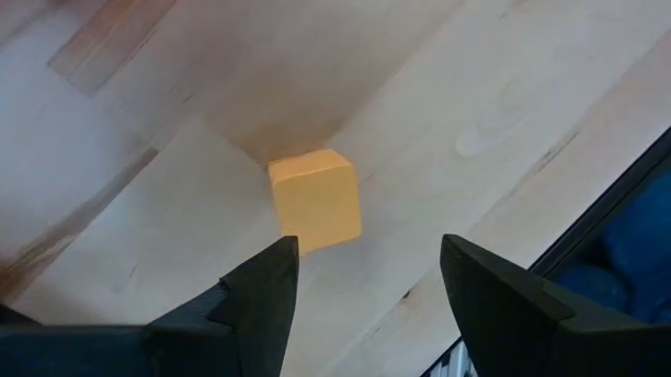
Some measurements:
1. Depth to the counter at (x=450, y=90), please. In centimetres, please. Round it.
16 centimetres
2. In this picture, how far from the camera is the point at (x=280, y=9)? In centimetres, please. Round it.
13 centimetres
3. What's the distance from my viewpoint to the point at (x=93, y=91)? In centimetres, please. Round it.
13 centimetres
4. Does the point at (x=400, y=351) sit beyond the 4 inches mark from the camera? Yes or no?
yes
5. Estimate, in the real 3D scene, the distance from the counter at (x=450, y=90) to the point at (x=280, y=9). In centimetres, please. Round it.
8 centimetres
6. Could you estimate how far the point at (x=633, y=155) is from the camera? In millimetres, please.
198 millimetres
